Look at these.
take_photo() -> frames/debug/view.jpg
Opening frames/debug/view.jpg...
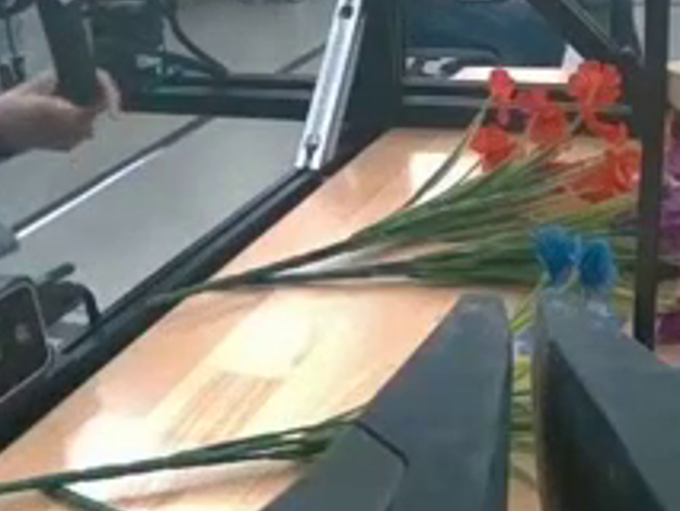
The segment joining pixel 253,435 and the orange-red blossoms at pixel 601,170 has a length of 28.5 centimeters.
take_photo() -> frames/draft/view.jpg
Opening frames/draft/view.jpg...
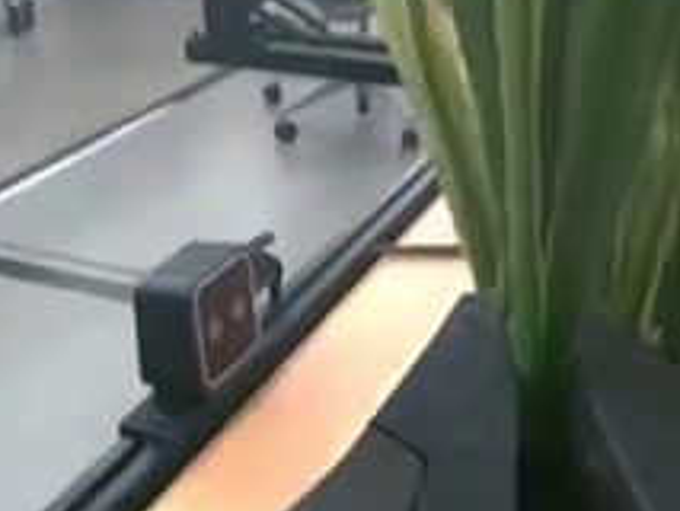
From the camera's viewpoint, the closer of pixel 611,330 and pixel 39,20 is pixel 611,330.
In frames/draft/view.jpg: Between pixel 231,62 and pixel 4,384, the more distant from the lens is pixel 4,384.
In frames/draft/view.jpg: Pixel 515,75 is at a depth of 9.3 centimeters.
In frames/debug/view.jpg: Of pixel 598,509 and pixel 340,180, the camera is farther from pixel 340,180.
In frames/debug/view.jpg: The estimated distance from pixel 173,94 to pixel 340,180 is 24.1 centimeters.
